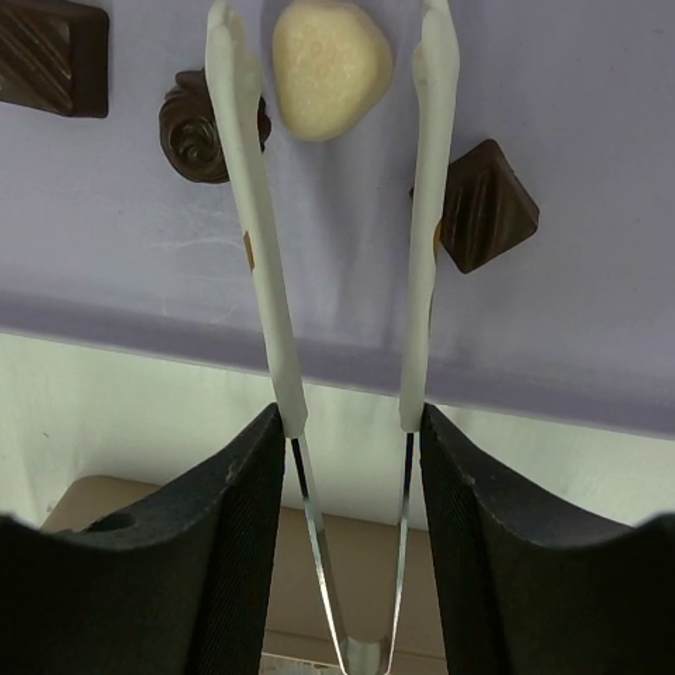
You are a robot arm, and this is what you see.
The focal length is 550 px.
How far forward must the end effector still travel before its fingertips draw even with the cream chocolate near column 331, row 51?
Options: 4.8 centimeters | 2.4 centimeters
4.8 centimeters
